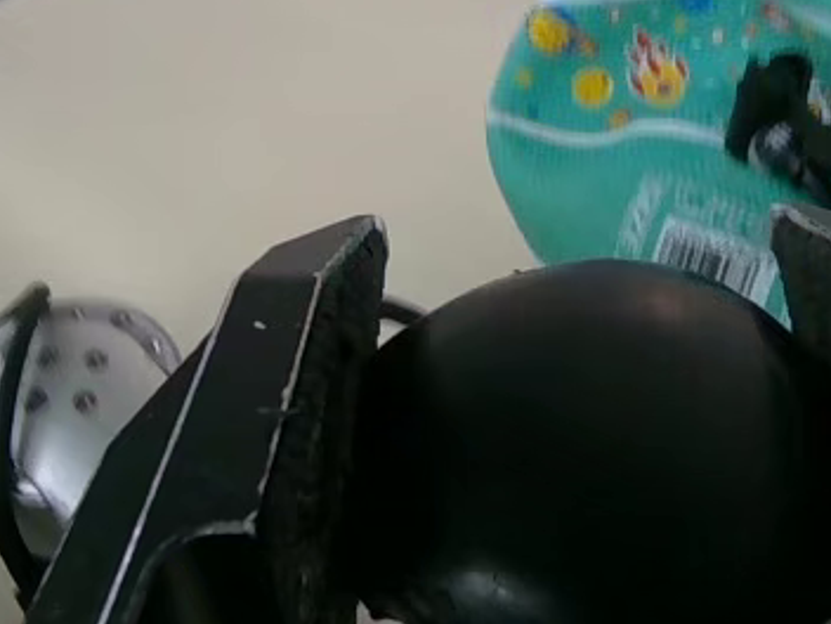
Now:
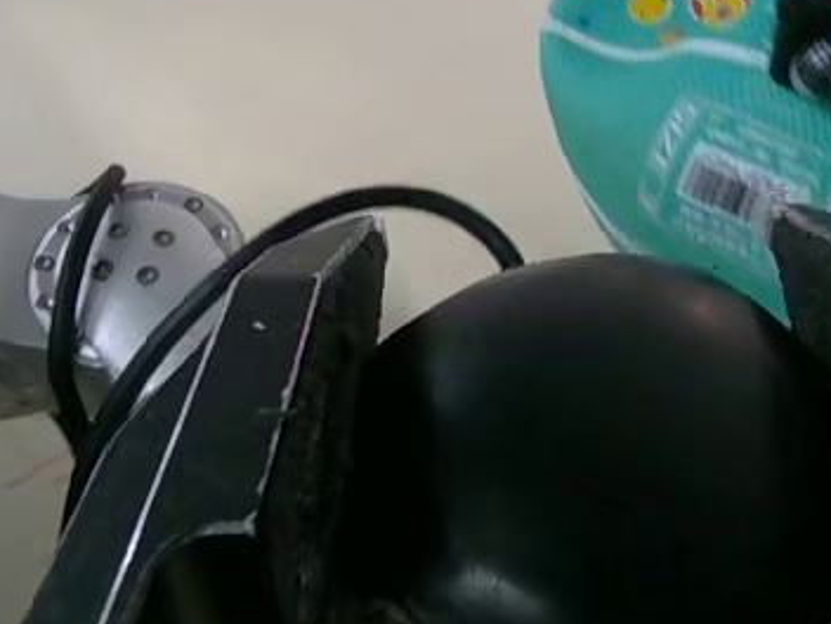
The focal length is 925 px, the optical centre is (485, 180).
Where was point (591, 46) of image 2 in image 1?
[543, 134]
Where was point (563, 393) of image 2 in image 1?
on the gripper
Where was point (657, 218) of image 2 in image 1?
hidden
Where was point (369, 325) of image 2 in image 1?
on the gripper
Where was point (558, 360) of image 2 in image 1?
on the gripper
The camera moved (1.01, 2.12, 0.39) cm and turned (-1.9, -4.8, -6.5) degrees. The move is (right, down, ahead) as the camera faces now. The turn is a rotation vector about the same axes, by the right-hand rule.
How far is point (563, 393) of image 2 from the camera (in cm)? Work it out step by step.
Same point in image 1: it moves with the camera, so can't triangulate
Depth by eye ≈ 7.3 cm
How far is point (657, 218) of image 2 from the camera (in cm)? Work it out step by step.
Same point in image 1: hidden, so can't triangulate
Depth by eye ≈ 24.7 cm
